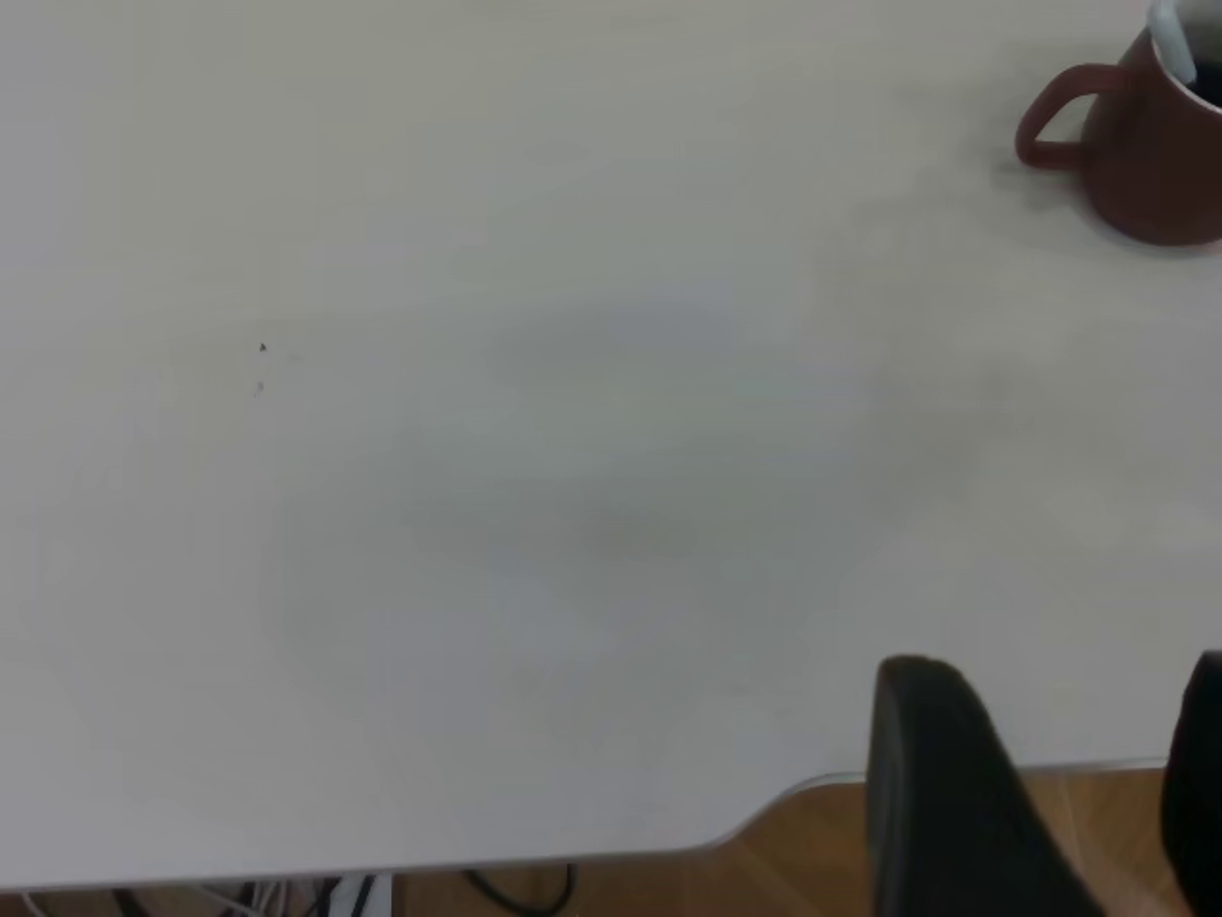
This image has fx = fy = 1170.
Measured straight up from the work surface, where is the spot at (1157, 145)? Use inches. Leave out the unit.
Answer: 2.6
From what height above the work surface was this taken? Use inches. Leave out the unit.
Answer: 18.6
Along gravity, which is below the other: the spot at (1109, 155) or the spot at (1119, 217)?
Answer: spot at (1119, 217)
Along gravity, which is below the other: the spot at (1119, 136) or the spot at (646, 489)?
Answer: spot at (646, 489)
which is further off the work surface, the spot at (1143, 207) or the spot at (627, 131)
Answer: spot at (1143, 207)
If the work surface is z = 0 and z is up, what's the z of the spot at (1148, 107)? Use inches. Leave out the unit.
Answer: 3.0
